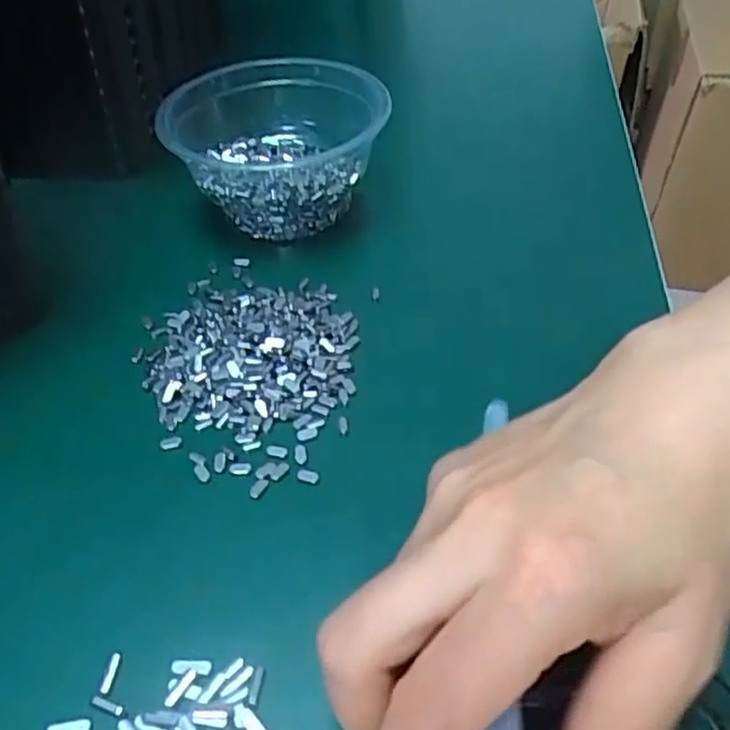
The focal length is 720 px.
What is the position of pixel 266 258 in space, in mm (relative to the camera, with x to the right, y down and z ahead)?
(-49, -53, 358)

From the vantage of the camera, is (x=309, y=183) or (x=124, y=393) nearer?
(x=124, y=393)

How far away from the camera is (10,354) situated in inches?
12.44

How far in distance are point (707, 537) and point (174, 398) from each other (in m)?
0.199

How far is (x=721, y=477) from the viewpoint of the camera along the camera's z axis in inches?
7.24

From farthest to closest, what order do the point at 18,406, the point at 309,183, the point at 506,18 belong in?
1. the point at 506,18
2. the point at 309,183
3. the point at 18,406

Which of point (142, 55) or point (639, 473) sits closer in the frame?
point (639, 473)

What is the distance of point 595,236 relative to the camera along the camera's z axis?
670mm

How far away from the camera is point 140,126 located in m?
0.389

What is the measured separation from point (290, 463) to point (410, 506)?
47 millimetres

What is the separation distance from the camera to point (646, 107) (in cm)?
175.9

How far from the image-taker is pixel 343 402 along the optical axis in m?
0.290

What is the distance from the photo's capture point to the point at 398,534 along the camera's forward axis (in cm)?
25.1

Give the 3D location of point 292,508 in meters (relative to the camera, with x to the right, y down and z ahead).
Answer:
(-0.026, 0.051, 0.256)

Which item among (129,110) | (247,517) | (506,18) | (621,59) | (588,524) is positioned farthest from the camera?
(621,59)

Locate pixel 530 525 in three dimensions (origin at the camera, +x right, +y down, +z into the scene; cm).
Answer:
(3.8, 3.7, 16.7)

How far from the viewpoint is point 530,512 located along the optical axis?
0.560 feet

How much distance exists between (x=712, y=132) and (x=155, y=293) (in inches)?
46.44

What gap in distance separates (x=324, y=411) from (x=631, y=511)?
0.456 ft

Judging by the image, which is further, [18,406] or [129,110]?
[129,110]

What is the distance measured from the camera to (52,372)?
12.17 inches

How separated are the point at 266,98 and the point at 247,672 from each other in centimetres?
29.6

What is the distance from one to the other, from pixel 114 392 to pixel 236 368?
5.4 centimetres
